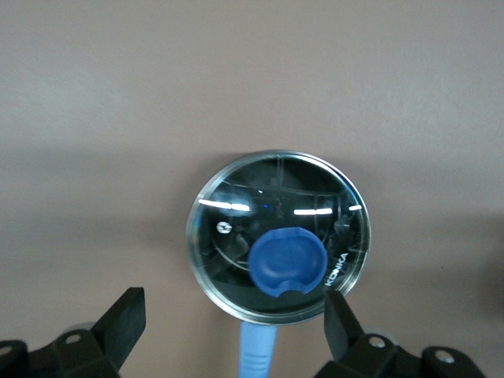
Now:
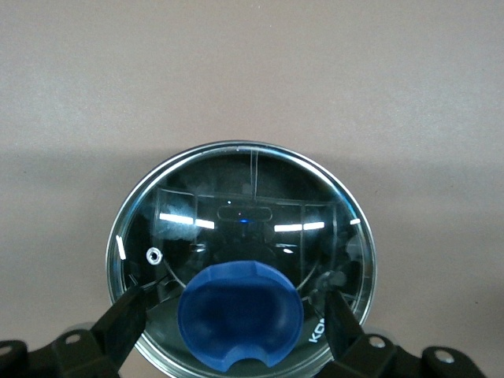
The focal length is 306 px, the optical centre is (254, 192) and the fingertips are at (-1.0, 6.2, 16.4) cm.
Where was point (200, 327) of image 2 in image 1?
[262, 269]
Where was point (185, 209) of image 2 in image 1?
[243, 196]
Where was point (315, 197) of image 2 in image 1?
[324, 189]
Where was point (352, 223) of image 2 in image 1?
[352, 209]
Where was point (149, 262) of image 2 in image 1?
[219, 232]
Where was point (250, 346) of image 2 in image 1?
[292, 281]
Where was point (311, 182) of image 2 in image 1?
[322, 178]
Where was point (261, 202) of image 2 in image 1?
[284, 192]
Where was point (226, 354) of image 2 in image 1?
[278, 286]
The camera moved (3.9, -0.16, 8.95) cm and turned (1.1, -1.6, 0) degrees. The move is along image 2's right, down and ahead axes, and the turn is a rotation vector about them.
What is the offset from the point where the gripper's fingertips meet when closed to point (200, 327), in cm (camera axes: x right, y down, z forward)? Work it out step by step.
Same point in image 1: (262, 269)
Lens distortion: small
Corrected for the turn = (262, 269) rotated by (-1.1, 1.6, 0) degrees = (271, 275)
Disparity in x = 271 - 200 = 71 px
Pixels from centre = 271 - 254 = 17 px
Depth = (focal length × move right - pixels from centre × move ahead) / disparity = (306 × 3.9 - 17 × 8.95) / 71 = (1193.4 - 152.15) / 71 = 1041.25 / 71 = 14.7 cm
Right of the camera = (x - centre x) × depth / focal length = (200 - 254) × 14.7 / 306 = -2.6 cm
Down from the camera = (y - centre y) × depth / focal length = (327 - 192) × 14.7 / 306 = 6.5 cm
From the fingertips = (right, down, depth) - fingertips = (-2.6, 6.5, 14.7) - (-1.0, 6.2, 16.4) = (-1.6, 0.3, -1.7) cm
Between the fingers? yes
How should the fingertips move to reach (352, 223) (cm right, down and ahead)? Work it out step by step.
Same point in image 1: (352, 209)
Lens distortion: small, but the parallax is too slight for a reliable depth
Depth ≈ 18.9 cm
Right of the camera = (x - centre x) × depth / focal length = (352 - 254) × 18.9 / 306 = 6.1 cm
Down from the camera = (y - centre y) × depth / focal length = (223 - 192) × 18.9 / 306 = 1.9 cm
From the fingertips = (right, down, depth) - fingertips = (6.1, 1.9, 18.9) - (-1.0, 6.2, 16.4) = (7.1, -4.3, 2.5) cm
Between the fingers? no
